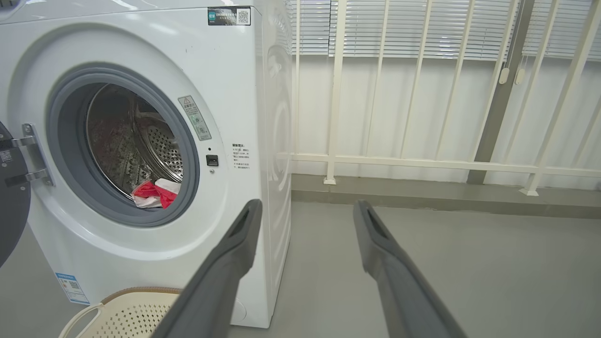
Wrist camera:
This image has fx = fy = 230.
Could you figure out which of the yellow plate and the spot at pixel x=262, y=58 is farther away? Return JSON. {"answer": null}
Give the pixel coordinates of the white railing. Return JSON. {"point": [423, 163]}
Need depth of the cream basket from the camera. Report lengths in millimeters. Return JSON. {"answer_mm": 561}
Estimate the camera's range to the white washing machine at pixel x=226, y=71. Report lengths in millimeters. Return JSON. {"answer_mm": 367}
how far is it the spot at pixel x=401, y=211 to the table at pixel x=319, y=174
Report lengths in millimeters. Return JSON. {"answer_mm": null}
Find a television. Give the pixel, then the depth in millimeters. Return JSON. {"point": null, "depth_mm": null}
